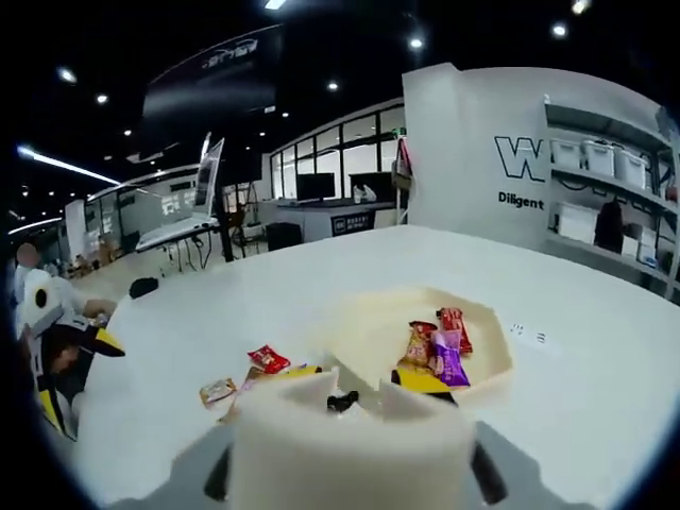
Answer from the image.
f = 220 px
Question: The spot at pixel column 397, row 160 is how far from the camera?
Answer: 7.4 feet

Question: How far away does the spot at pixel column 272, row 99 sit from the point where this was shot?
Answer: 1.5 feet

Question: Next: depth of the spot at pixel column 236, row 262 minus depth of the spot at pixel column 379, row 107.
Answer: -7.7 feet

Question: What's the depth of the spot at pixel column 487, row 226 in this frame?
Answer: 6.9 feet

